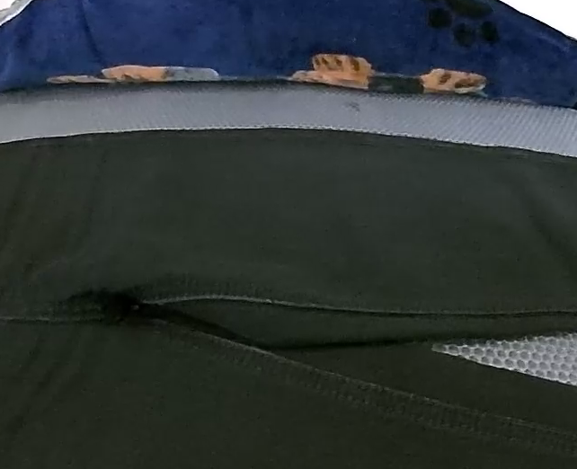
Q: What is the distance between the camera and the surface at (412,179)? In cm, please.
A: approximately 35.6 centimeters
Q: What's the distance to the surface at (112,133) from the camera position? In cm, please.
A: approximately 41.0 centimeters
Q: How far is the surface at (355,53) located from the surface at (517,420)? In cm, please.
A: approximately 34.6 centimeters
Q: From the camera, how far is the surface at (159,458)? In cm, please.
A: approximately 19.1 centimeters
